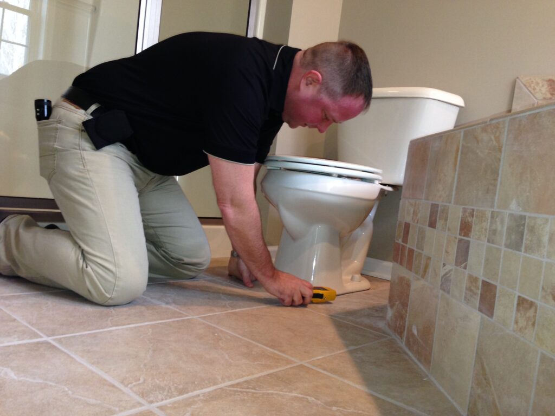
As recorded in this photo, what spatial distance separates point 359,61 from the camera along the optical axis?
48.3 inches

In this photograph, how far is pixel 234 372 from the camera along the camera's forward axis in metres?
0.92

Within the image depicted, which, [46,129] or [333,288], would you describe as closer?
[46,129]

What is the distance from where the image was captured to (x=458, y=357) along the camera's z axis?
0.86m

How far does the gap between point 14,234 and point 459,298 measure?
1162 millimetres

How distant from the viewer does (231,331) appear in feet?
3.82

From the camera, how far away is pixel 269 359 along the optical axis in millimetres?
1011

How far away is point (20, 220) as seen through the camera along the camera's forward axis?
4.65 ft

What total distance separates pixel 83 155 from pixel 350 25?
1.78 m

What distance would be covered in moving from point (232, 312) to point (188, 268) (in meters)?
0.35

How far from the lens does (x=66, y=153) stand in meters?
1.30

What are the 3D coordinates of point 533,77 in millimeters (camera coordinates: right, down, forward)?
(983, -500, 1909)

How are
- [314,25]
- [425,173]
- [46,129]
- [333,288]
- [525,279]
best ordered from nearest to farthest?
[525,279] < [425,173] < [46,129] < [333,288] < [314,25]

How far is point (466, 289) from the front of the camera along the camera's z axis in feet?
2.81

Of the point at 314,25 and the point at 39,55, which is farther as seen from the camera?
the point at 314,25

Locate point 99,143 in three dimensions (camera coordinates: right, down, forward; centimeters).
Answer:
(-46, -17, 129)

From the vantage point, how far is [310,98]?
1251 millimetres

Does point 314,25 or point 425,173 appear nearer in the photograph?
point 425,173

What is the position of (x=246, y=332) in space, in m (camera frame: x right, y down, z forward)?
(-0.07, 0.29, 1.17)

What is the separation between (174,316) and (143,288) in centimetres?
13

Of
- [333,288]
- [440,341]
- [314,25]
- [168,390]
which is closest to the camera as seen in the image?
[168,390]

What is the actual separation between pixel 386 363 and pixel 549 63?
1.45 meters

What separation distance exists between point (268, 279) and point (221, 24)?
153 centimetres
